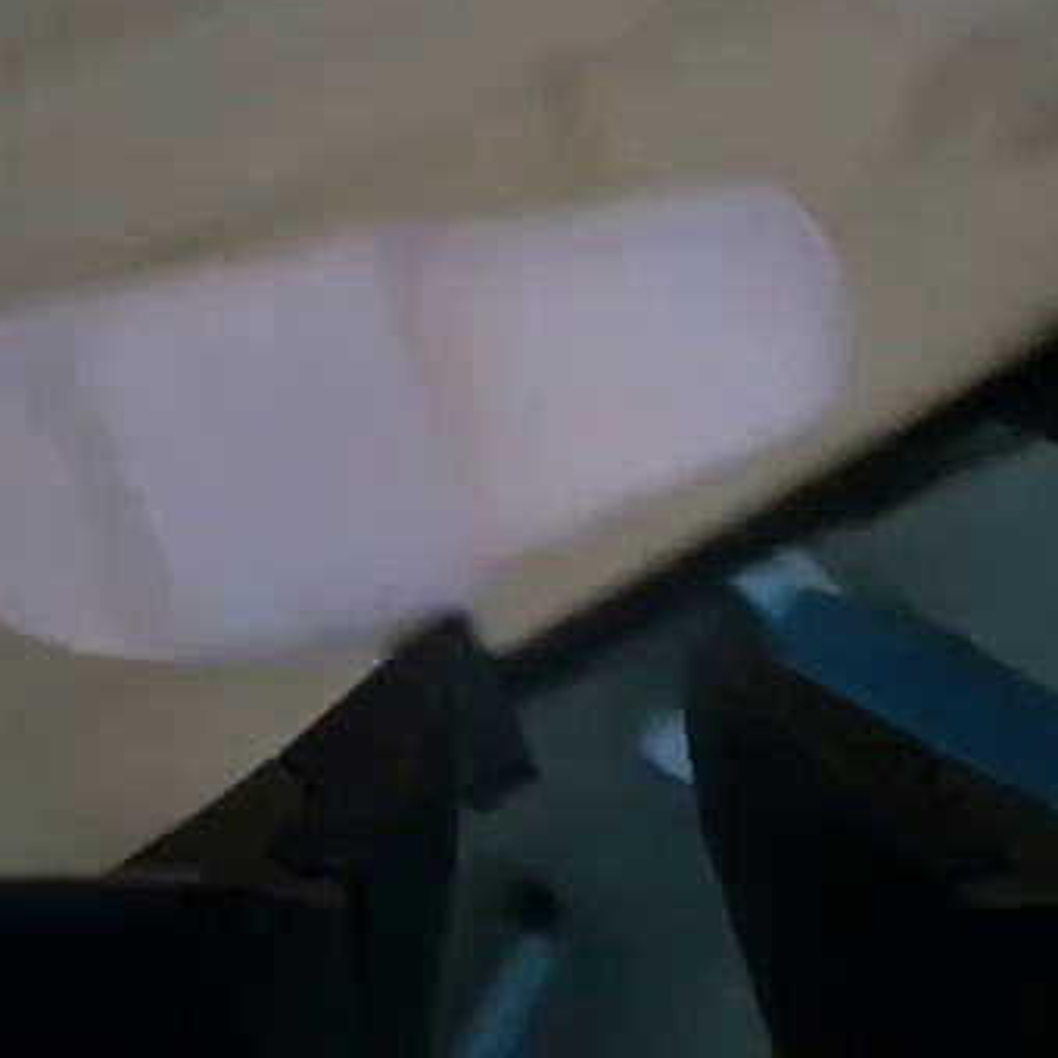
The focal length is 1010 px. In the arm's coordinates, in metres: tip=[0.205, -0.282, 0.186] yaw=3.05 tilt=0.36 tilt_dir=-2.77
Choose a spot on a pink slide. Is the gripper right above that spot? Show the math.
Pink slide: pixel (365, 421)
Going straight down, the gripper lands at: (307, 457)
Gap right in the image ~ 0.016 m
Gap up in the image ~ 0.010 m
Image right, in the arm's axes = (cos(yaw), sin(yaw)) = (cos(3.05), sin(3.05)) = (-0.996, 0.091)
Image up, in the arm's axes = (-sin(yaw), cos(yaw)) = (-0.091, -0.996)
Move = gap right * image right + gap up * image up = 0.016 * (-0.996, 0.091) + 0.010 * (-0.091, -0.996) = (-0.017, -0.009) m
New position = tip + move = (0.205, -0.282) + (-0.017, -0.009) = (0.188, -0.291) m
Distance to move = sqrt((-0.017)**2 + (-0.009)**2) = 0.019 m
Lined up (within 0.02 m)? 0.019 < 0.02, so yes
